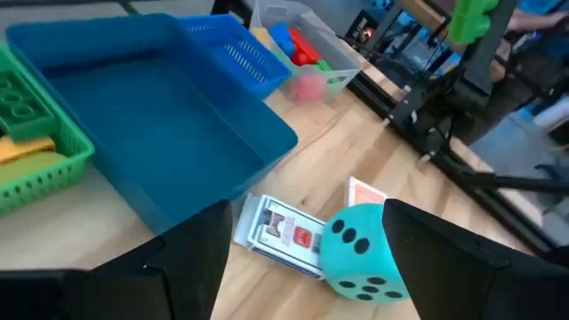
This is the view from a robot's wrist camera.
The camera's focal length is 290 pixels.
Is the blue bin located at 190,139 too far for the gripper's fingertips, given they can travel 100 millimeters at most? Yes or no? yes
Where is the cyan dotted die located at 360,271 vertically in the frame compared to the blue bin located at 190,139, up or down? down
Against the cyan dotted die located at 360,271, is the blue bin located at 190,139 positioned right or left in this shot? left
